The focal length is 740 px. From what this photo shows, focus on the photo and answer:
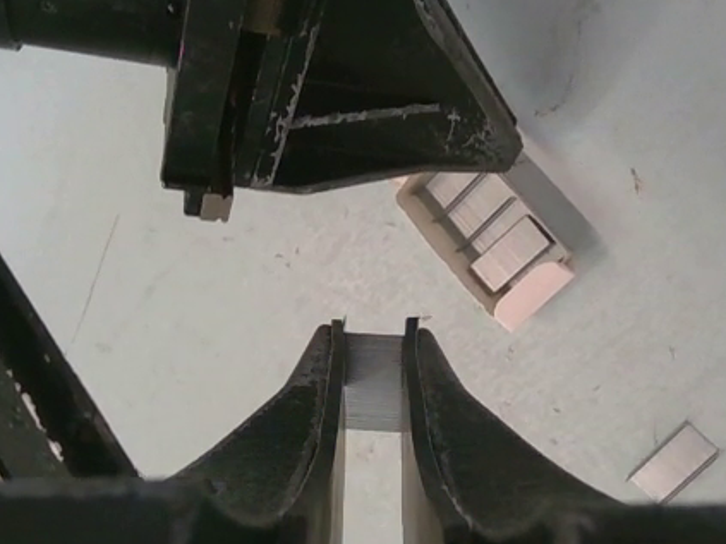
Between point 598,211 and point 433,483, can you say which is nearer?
point 433,483

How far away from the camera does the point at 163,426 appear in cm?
32.7

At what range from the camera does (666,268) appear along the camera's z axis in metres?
0.22

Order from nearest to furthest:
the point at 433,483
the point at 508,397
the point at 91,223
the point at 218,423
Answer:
the point at 433,483 < the point at 508,397 < the point at 218,423 < the point at 91,223

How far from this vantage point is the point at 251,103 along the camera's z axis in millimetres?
168

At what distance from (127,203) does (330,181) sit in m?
0.16

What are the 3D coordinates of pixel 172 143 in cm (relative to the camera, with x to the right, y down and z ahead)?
(-4.0, -2.7, 15.6)

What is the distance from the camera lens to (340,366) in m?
0.12

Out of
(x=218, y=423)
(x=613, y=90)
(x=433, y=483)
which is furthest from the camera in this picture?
(x=218, y=423)

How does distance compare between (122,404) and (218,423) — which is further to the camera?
(122,404)

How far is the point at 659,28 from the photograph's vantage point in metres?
0.22

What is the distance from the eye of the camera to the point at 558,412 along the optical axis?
9.52 inches

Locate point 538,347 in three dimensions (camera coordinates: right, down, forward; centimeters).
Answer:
(5.8, 2.5, 24.3)

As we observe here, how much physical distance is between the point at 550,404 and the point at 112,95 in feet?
0.73

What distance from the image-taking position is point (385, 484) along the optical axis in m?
0.28

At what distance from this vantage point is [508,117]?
20.3cm

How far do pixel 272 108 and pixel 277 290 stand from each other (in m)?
0.13

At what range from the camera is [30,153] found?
13.85 inches

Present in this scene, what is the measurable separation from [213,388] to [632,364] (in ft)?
0.55

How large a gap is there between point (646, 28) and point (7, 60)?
289mm

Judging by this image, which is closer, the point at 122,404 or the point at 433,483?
the point at 433,483

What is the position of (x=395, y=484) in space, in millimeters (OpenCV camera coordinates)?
(12, 78, 274)

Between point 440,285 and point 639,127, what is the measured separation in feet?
0.27
